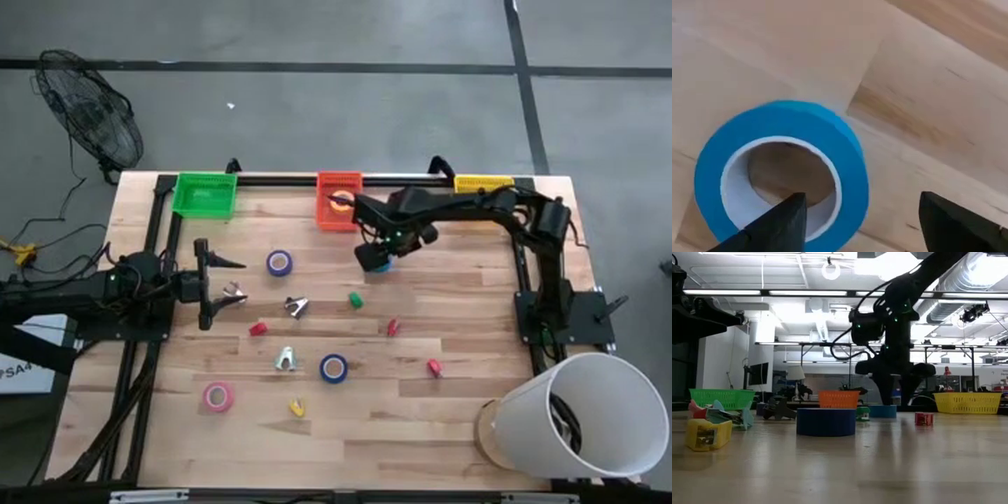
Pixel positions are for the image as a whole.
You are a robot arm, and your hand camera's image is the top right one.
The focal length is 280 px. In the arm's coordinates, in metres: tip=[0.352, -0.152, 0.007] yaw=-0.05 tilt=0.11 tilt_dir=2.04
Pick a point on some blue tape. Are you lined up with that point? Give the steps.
Blue tape: at (781, 175)
Spot straight below the gripper: (867, 200)
Error right in the picture: about -0.037 m
Error up in the picture: about 0.005 m
Picture right, in the arm's axes = (cos(yaw), sin(yaw)) = (cos(-0.05), sin(-0.05)) = (0.999, -0.050)
Picture up, in the arm's axes = (-sin(yaw), cos(yaw)) = (0.050, 0.999)
Move = error right * picture right + error up * picture up = -0.037 * (0.999, -0.050) + 0.005 * (0.050, 0.999) = (-0.037, 0.007) m
Goal = tip + move = (0.352, -0.152) + (-0.037, 0.007) = (0.315, -0.145) m
Length of the move = sqrt((-0.037)^2 + 0.007^2) = 0.038 m
Lined up (within 0.02 m)? 0.038 >= 0.02, so no
